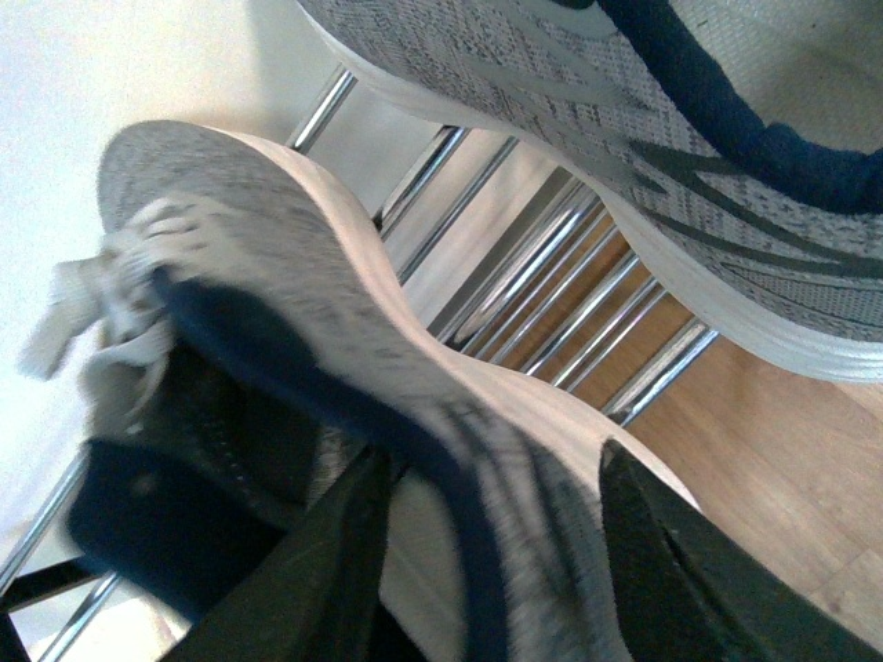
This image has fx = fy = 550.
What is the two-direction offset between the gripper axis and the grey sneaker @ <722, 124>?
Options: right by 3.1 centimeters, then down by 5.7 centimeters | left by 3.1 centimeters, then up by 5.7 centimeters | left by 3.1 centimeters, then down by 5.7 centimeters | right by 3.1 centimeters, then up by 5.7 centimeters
right by 3.1 centimeters, then up by 5.7 centimeters
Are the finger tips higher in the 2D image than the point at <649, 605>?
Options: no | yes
yes
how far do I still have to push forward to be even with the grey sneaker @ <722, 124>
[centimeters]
0.5 centimeters
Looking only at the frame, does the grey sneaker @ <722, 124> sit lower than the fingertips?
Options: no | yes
no
